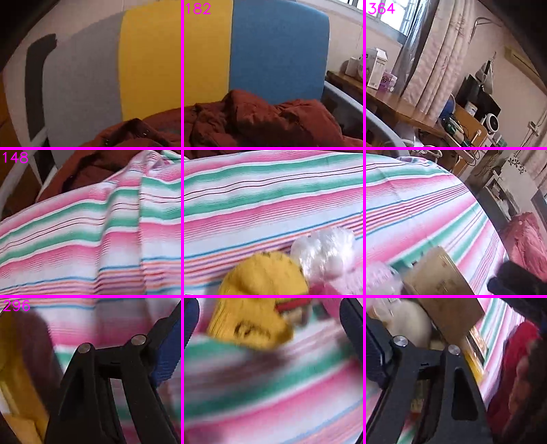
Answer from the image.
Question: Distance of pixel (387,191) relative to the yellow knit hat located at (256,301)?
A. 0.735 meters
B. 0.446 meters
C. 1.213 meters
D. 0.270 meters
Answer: D.

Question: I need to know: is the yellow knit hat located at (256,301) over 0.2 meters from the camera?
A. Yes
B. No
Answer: B.

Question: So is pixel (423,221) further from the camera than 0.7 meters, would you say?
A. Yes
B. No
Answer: B.

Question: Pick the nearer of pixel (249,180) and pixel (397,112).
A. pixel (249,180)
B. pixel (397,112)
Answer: A.

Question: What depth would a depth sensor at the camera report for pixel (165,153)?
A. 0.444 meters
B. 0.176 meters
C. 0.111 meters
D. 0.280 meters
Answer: D.

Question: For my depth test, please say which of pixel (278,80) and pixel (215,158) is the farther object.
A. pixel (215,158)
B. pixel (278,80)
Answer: B.

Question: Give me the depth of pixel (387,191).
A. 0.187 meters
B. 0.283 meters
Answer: B.

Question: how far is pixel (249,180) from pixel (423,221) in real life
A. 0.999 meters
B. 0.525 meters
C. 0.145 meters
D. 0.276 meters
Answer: D.

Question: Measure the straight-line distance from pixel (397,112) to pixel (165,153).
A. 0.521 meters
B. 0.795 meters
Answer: B.

